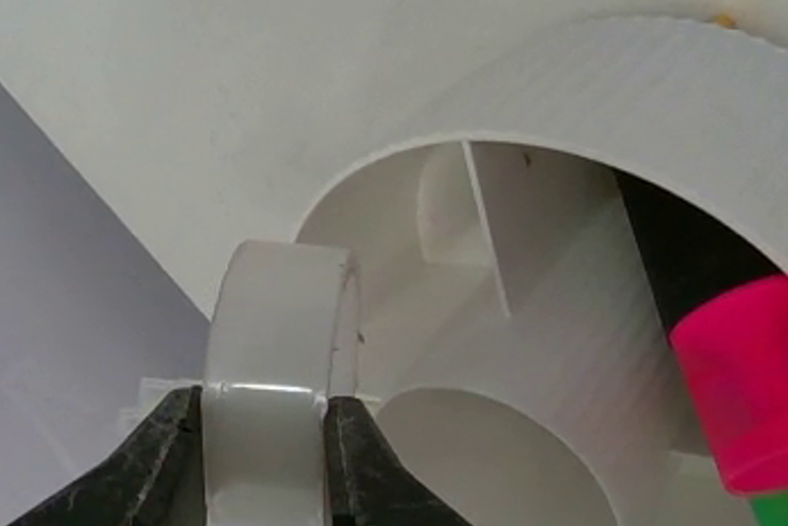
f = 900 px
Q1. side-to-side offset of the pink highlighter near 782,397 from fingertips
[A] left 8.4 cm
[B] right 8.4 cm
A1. [B] right 8.4 cm

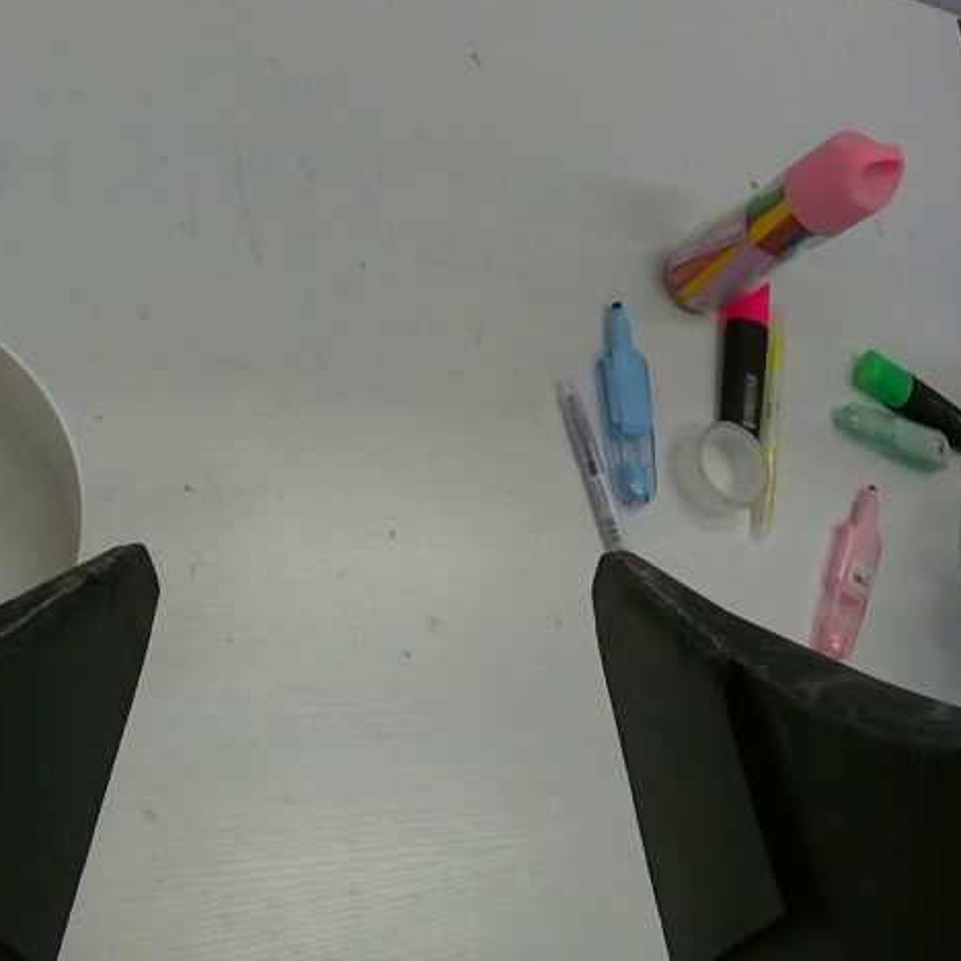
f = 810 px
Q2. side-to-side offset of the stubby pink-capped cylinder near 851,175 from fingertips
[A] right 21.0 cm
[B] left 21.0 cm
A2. [A] right 21.0 cm

